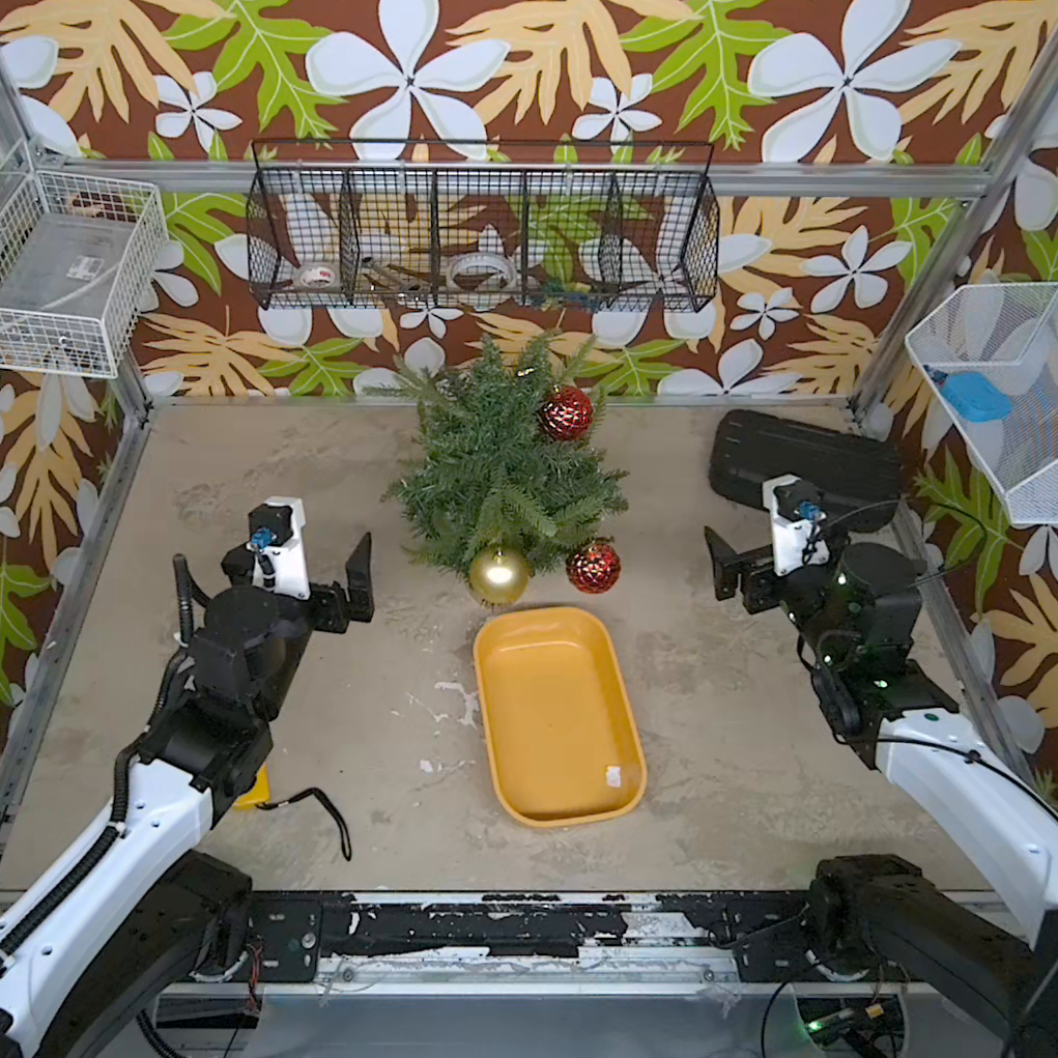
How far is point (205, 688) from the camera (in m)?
0.594
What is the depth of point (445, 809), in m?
0.843
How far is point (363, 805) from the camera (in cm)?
84.0
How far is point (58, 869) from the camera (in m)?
0.486
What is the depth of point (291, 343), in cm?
118.4
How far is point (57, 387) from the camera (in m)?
1.047
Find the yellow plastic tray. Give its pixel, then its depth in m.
(565, 751), 0.858 m
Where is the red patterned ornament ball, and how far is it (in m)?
(566, 412), 0.735 m
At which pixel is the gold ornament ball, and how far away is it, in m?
(498, 574), 0.730 m
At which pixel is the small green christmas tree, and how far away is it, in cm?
(480, 467), 78.2 cm
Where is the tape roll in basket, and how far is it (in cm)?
(495, 268), 99.5 cm
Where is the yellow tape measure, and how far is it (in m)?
(344, 838), 0.816 m
